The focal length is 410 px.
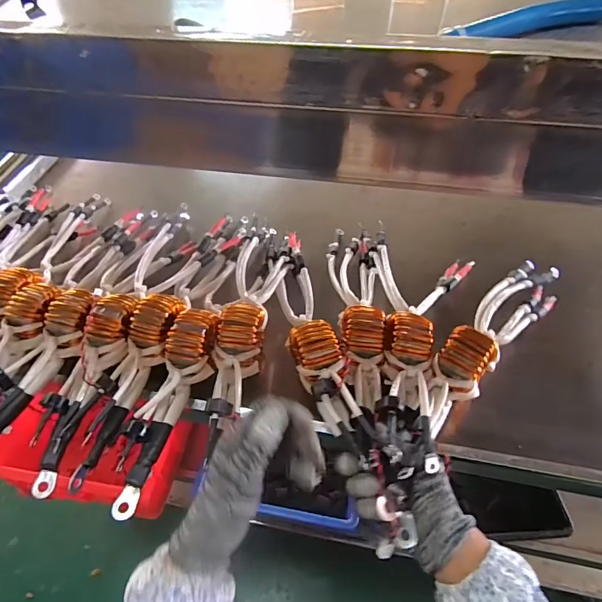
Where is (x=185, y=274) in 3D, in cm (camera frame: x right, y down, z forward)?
(-16.2, -3.7, 57.0)

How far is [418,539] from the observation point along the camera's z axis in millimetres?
360

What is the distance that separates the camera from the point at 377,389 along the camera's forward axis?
43.6cm

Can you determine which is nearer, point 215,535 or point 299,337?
point 215,535

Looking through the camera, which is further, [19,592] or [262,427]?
[19,592]

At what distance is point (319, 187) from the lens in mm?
757

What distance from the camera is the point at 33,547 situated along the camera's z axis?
4.061 feet

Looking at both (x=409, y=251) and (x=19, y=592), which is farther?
(x=19, y=592)

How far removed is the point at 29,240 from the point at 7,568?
3.762 feet

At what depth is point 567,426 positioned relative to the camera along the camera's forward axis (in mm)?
539

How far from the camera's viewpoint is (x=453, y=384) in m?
0.45

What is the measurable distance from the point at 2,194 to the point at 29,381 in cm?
46.0

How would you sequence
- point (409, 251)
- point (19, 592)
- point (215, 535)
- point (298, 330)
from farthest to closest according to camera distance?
1. point (19, 592)
2. point (409, 251)
3. point (298, 330)
4. point (215, 535)

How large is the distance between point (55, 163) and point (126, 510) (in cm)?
77.0

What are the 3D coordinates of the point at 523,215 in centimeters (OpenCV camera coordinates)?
(38.5, -14.7, 70.1)

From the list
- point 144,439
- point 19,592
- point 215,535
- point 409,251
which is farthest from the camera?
point 19,592

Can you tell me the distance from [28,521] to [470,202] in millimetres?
1545

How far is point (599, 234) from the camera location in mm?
662

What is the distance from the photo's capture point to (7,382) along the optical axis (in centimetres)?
46.8

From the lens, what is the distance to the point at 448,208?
0.75 meters

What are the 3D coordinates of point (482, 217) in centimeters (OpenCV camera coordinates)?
(32.6, -14.9, 73.0)

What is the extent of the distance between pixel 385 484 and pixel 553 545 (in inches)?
23.24

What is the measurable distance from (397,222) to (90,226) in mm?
556
